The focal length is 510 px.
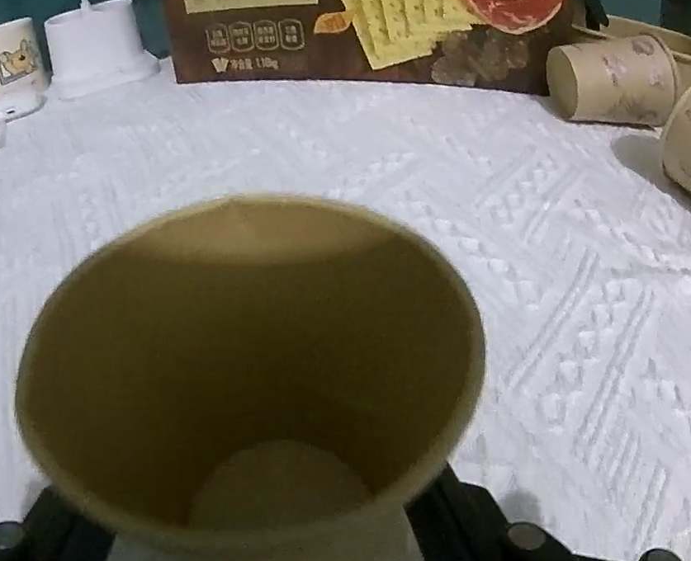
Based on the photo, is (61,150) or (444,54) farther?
(444,54)

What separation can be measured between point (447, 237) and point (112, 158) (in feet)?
0.694

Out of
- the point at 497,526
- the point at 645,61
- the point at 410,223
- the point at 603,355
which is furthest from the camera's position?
the point at 645,61

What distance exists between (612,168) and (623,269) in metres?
0.103

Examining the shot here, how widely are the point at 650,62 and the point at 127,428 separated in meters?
0.365

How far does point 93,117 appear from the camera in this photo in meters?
0.353

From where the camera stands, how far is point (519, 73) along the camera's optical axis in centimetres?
35.7

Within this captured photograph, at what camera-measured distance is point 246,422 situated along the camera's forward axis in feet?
0.427

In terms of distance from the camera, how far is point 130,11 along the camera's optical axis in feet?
1.358

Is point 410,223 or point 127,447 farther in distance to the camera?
point 410,223

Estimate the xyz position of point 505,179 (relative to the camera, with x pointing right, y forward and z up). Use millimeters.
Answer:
(88, 261, 54)

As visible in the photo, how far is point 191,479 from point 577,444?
0.116 meters

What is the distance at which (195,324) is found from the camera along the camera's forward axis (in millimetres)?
105

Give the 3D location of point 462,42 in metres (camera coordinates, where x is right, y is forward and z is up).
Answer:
(0.094, 0.349, 0.180)

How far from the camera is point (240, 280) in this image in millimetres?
105

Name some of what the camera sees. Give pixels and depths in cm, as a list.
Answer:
- plain brown paper cup [256, 403]: 12.7 cm

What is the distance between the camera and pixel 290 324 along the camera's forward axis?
0.366 ft

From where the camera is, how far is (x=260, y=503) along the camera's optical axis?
5.02 inches
